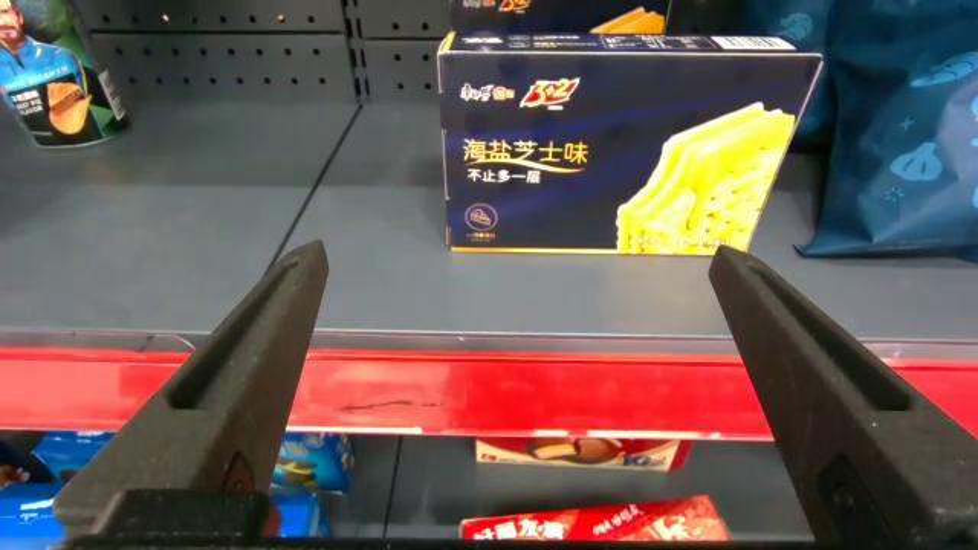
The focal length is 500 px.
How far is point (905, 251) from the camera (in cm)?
25.5
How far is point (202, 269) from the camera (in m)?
0.269
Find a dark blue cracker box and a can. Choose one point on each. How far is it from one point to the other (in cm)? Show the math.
Dark blue cracker box: pixel (616, 132), depth ≈ 22.9 cm
Can: pixel (58, 93), depth ≈ 36.7 cm
Offset in the image plane ≈ 38.2 cm
Depth offset = 36.7 − 22.9 = 13.8 cm
Straight-line distance = √(offset in the image plane² + depth offset²) = √(38.2² + 13.8²) = 40.6 cm
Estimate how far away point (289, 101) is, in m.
0.443
